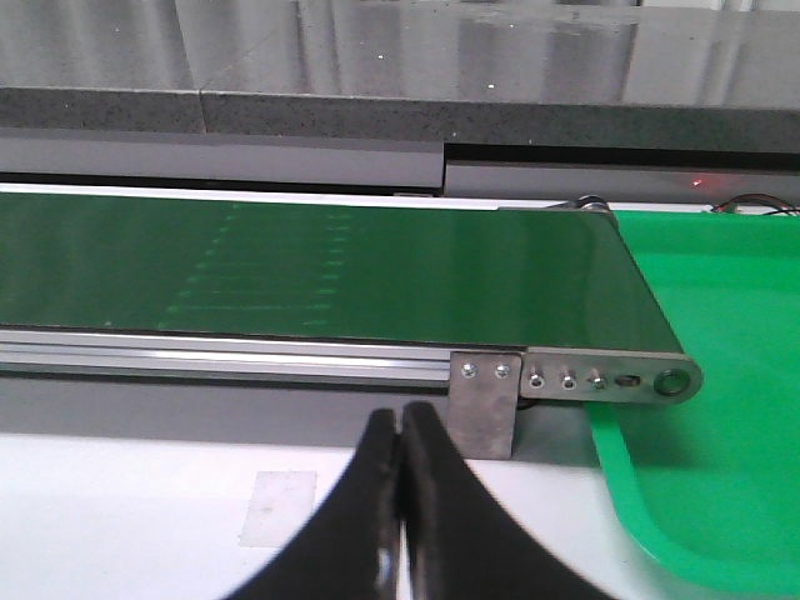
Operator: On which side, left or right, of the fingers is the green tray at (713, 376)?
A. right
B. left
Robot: A
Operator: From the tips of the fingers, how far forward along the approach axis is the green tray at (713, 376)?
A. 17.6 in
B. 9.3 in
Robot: B
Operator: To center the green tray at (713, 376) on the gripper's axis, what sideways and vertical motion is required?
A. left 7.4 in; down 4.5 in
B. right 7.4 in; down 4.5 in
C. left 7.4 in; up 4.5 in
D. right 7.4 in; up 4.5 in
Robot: B
